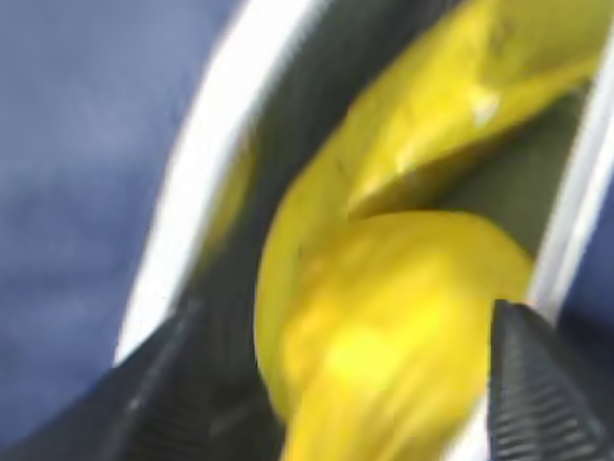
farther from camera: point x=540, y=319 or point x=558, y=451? point x=540, y=319
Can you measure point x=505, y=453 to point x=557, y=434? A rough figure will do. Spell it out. two centimetres
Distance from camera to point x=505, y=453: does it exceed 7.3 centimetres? yes
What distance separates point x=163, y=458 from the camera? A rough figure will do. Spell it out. nine centimetres
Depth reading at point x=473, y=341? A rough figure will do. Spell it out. twelve centimetres
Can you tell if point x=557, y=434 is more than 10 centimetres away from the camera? no
